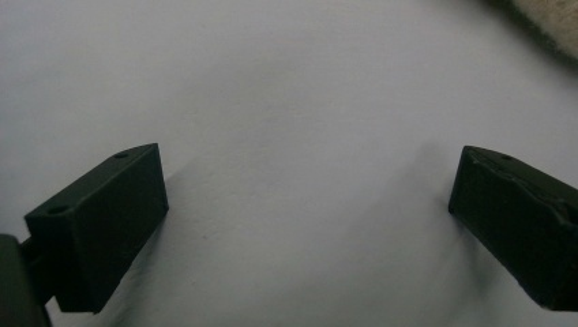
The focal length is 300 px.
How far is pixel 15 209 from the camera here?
96mm

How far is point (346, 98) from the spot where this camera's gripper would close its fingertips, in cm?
3.1

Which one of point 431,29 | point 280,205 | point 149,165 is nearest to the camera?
point 149,165

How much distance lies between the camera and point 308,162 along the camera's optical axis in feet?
0.34

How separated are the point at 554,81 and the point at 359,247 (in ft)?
0.37

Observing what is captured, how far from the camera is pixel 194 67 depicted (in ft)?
0.39

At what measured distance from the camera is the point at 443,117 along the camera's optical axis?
0.11 m

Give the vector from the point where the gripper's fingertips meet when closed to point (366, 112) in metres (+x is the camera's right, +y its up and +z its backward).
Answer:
(0.020, 0.022, -0.002)

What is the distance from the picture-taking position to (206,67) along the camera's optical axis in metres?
0.12

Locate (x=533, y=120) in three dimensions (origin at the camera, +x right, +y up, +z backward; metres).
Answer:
(0.096, 0.017, -0.115)

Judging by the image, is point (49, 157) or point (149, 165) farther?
point (49, 157)

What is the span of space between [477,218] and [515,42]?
0.10m

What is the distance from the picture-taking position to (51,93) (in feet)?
0.37

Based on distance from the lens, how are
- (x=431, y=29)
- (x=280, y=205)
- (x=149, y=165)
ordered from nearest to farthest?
1. (x=149, y=165)
2. (x=280, y=205)
3. (x=431, y=29)

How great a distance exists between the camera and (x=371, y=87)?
11.9cm

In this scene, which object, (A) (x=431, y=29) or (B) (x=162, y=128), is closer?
(B) (x=162, y=128)

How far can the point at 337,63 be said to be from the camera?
12.3cm

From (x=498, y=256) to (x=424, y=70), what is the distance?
0.267 ft

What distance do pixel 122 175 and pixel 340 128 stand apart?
0.241 ft

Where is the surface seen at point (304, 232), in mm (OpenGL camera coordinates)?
(5, -22, -95)

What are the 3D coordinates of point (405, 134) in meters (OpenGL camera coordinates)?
(0.044, 0.011, -0.111)

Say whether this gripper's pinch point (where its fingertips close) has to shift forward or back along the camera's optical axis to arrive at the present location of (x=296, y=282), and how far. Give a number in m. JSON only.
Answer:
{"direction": "back", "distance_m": 0.023}

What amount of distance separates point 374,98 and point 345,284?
2.75 inches

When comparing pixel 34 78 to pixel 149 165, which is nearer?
pixel 149 165

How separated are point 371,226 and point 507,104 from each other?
0.08 m

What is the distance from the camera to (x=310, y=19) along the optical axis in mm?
133

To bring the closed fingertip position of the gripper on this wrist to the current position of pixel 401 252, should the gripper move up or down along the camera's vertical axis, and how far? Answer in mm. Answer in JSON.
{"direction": "down", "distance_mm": 26}
